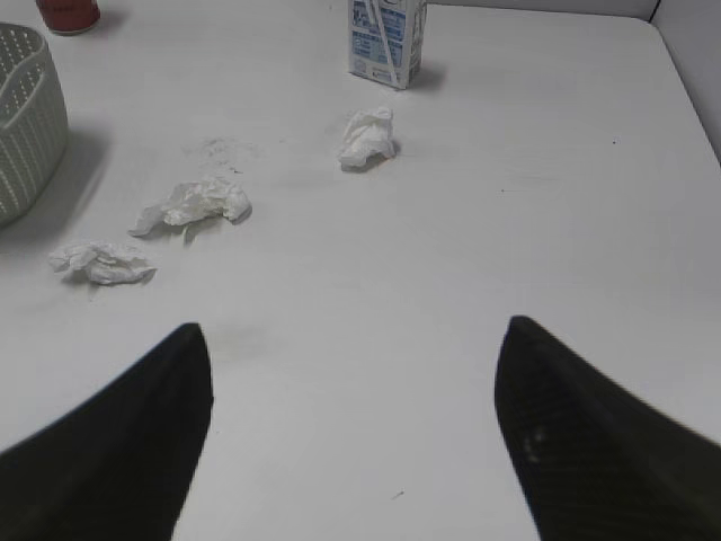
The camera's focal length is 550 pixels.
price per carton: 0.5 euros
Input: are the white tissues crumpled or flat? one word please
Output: crumpled
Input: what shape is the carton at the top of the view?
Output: a rectangular box
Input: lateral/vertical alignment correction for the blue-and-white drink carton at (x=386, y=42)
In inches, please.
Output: right: 1.3; up: 1.5
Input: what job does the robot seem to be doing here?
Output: clearing rubbish off a table
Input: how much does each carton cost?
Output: 0.5 euros
